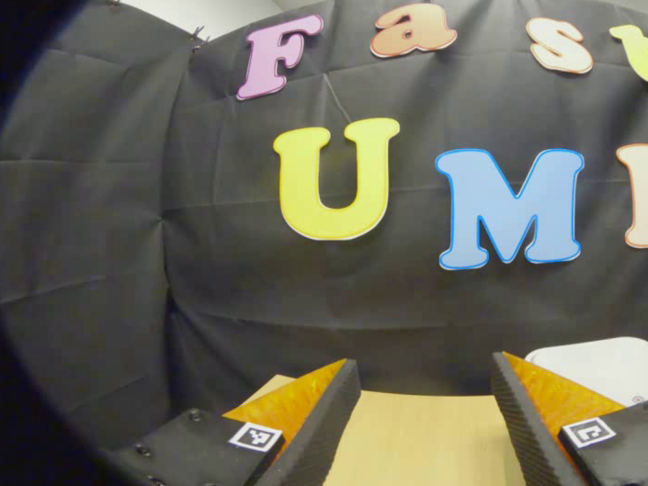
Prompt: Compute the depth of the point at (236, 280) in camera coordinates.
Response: It's 72.9 centimetres away.

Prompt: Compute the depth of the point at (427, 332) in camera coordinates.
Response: It's 55.9 centimetres away.

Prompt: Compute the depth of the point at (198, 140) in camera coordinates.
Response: It's 75.9 centimetres away.

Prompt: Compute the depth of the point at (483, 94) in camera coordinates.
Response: It's 44.9 centimetres away.

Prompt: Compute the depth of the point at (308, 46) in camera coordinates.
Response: It's 60.7 centimetres away.

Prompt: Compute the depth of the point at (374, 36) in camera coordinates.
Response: It's 53.0 centimetres away.

